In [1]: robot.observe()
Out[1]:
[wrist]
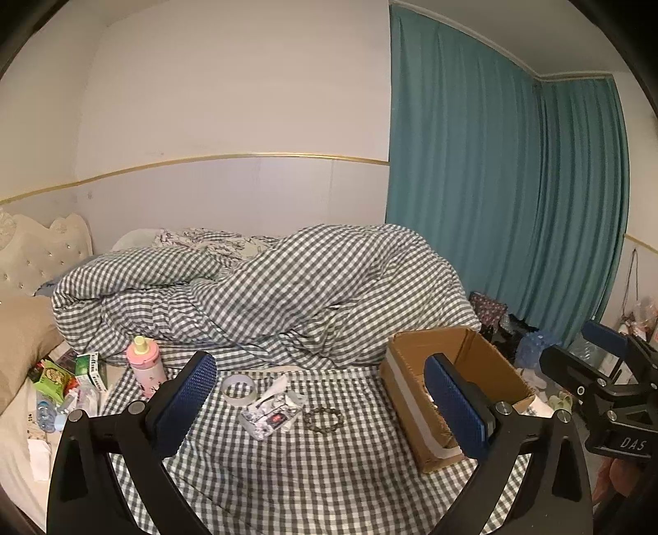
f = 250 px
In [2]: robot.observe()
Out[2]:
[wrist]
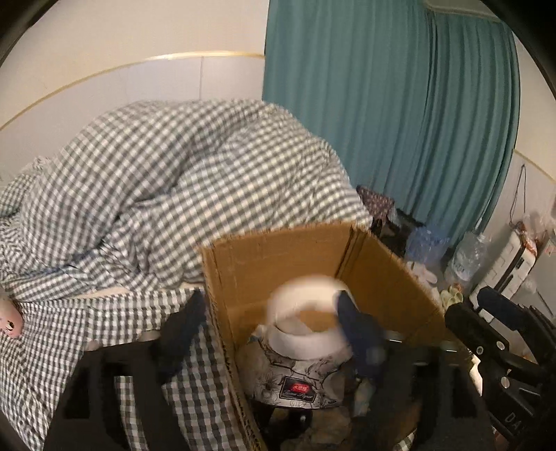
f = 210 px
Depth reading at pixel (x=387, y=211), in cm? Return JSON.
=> {"answer_cm": 166.9}
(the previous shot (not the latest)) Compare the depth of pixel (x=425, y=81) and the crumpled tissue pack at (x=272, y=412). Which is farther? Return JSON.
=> {"answer": "pixel (x=425, y=81)"}
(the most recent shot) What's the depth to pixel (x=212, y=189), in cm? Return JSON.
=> {"answer_cm": 32.8}
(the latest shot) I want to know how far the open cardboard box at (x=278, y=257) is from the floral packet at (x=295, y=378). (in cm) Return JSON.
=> {"answer_cm": 16.6}
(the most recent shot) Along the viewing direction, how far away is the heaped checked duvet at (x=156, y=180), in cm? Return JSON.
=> {"answer_cm": 30.2}
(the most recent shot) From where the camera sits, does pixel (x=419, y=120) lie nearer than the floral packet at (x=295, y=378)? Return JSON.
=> {"answer": false}
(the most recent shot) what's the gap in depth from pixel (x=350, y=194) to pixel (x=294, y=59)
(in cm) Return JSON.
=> {"answer_cm": 46.8}
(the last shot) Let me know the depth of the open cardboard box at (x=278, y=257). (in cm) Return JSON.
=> {"answer_cm": 29.8}
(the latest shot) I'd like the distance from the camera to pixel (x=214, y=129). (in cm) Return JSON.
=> {"answer_cm": 34.3}
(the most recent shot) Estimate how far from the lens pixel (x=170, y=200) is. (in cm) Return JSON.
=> {"answer_cm": 31.2}
